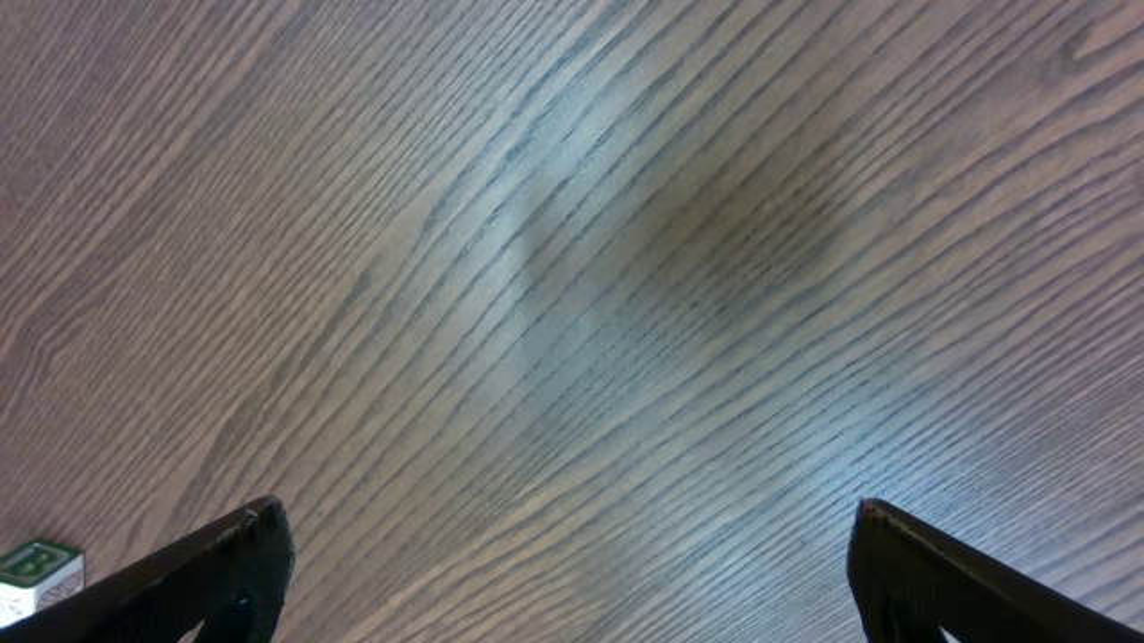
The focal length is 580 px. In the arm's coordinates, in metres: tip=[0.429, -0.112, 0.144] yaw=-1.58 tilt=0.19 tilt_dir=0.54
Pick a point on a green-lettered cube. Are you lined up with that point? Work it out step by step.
Green-lettered cube: pixel (42, 568)
Going straight down, the gripper lands at: (605, 309)
Error right in the image ≈ -0.287 m
Error up in the image ≈ -0.147 m
Image right, in the arm's axes = (cos(yaw), sin(yaw)) = (cos(-1.58), sin(-1.58)) = (-0.009, -1.000)
Image up, in the arm's axes = (-sin(yaw), cos(yaw)) = (1.000, -0.009)
Move = error right × image right + error up × image up = -0.287 × (-0.009, -1.000) + (-0.147) × (1.000, -0.009) = (-0.144, 0.288) m
Goal = tip + move = (0.429, -0.112) + (-0.144, 0.288) = (0.285, 0.176) m
Length of the move = √((-0.144)² + 0.288²) = 0.322 m
Lined up (within 0.02 m)? 0.322 ≥ 0.02, so no
